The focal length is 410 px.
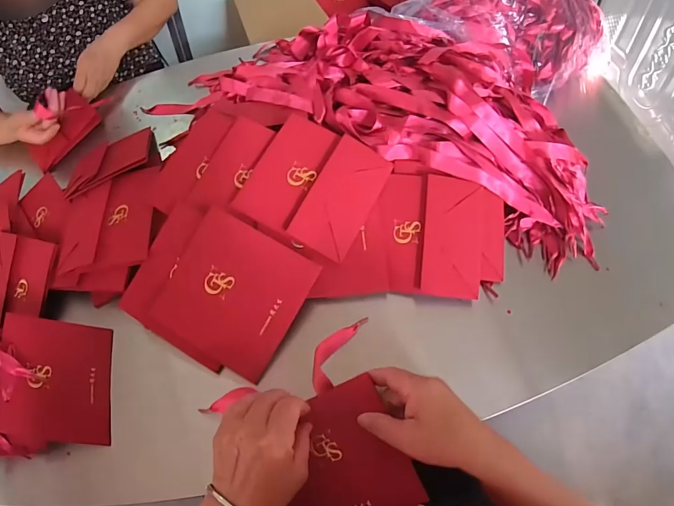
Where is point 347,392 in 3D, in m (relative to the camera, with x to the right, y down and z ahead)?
(0.010, 0.131, 0.374)

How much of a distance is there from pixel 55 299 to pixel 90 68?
0.413 meters

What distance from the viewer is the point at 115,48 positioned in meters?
0.612

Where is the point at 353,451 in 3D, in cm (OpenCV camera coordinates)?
(1.5, 18.5, 35.5)

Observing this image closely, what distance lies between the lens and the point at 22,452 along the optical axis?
0.338 metres

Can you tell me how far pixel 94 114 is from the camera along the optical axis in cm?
58.3

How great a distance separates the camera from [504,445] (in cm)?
28.8

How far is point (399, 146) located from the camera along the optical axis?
1.586ft

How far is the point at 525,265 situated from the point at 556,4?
0.492m

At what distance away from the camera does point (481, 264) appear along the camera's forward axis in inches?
17.43

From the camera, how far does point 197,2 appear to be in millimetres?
1076

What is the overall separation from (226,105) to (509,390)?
21.25 inches

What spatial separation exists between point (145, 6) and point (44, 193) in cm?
45.8

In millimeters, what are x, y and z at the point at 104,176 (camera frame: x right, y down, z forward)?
(-303, -102, 472)

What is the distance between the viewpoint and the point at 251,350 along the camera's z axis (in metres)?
0.411

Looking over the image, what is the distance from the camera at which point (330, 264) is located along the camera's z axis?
17.37 inches
